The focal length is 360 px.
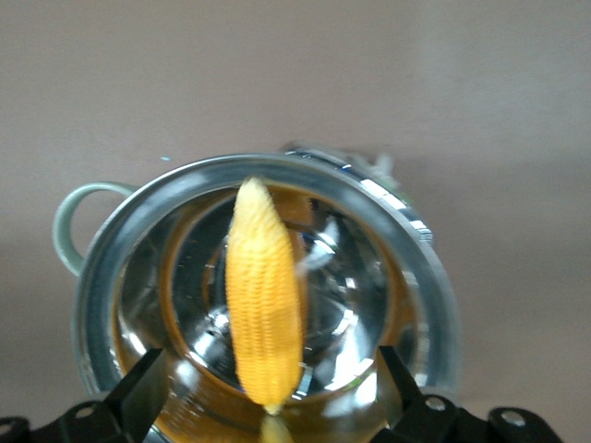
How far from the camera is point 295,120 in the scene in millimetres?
321

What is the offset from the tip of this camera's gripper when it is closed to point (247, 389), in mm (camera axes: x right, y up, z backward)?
(-26, -65, -102)

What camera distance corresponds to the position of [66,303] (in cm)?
38.0

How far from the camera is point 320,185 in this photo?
8.01 inches

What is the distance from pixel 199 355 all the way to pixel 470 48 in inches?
13.41

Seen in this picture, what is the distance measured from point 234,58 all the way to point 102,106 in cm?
13.6

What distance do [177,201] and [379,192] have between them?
0.394 feet

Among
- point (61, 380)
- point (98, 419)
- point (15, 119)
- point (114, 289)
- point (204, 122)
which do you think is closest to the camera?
point (98, 419)

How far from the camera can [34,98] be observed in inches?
13.65

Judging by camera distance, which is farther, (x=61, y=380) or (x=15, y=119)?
(x=61, y=380)

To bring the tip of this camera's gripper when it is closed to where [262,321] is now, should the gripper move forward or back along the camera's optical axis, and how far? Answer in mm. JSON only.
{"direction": "forward", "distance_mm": 78}

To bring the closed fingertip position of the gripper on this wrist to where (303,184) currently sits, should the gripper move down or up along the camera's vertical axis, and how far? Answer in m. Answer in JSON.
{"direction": "up", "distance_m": 0.082}

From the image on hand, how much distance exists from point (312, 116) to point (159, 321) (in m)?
0.21

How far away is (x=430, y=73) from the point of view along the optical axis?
303mm

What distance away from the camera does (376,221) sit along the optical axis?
0.669 feet

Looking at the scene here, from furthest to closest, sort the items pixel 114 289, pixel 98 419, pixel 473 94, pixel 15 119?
pixel 15 119 > pixel 473 94 > pixel 114 289 > pixel 98 419

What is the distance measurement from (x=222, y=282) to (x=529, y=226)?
0.27 meters

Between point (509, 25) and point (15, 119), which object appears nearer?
point (509, 25)

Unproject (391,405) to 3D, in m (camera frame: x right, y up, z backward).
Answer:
(0.033, -0.065, -0.126)

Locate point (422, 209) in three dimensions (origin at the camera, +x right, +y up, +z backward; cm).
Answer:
(11.2, 1.3, -32.1)

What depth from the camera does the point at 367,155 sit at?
0.32 m

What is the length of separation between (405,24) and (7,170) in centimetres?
40.9

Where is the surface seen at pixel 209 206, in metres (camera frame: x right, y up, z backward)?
(-0.064, 0.012, -0.257)

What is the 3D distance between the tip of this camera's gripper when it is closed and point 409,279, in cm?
9.2

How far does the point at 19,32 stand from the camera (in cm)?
33.8

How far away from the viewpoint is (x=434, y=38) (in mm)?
298

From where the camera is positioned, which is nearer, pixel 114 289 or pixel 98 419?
pixel 98 419
